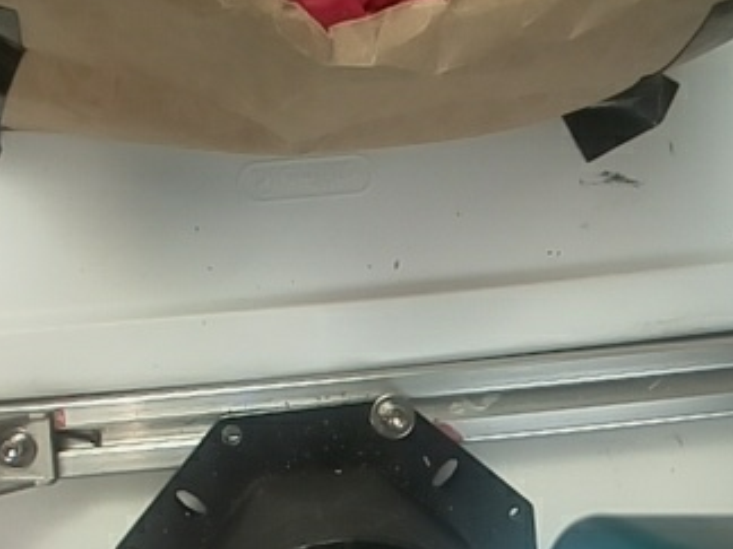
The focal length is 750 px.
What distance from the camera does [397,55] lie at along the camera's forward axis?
0.511 feet

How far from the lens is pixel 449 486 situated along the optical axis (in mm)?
252

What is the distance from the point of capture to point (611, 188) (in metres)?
0.29

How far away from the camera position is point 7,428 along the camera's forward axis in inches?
10.13

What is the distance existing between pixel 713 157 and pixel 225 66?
20.8 centimetres

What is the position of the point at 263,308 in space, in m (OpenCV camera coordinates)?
(-0.037, 0.012, 0.275)

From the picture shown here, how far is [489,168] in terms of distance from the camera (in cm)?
28.7

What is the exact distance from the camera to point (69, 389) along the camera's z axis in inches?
10.43

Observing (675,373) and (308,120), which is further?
(675,373)

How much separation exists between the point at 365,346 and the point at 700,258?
12.8 centimetres

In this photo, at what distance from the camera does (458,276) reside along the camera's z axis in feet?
0.93

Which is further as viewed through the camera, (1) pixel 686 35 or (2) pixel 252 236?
(2) pixel 252 236

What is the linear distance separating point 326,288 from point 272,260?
0.02 m

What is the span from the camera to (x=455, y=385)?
0.925 ft

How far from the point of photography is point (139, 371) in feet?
0.88

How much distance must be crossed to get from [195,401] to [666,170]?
0.634ft

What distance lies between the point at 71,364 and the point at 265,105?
0.471 ft

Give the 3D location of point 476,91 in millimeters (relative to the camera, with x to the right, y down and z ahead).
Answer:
(26, -43, 185)

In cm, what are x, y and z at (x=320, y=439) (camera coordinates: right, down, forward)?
(-1.5, 5.7, 25.7)

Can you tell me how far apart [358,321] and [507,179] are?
75mm

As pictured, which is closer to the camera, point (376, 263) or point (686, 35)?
point (686, 35)
